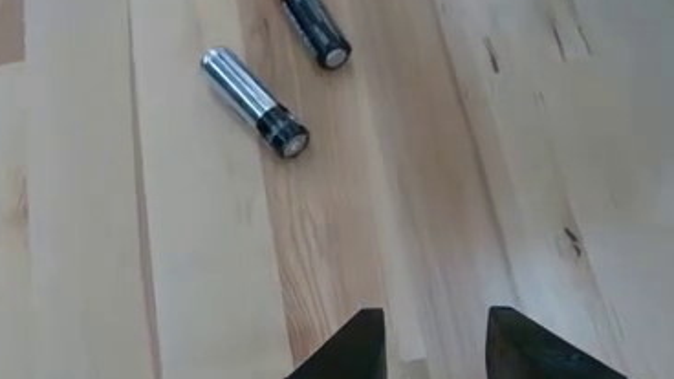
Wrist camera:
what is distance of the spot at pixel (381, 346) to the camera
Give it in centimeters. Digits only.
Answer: 9
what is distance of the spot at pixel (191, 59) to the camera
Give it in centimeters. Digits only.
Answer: 24
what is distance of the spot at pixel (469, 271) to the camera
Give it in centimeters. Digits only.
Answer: 20
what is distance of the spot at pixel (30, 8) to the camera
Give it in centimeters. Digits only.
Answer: 26
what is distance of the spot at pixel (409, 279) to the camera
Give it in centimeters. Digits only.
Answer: 20
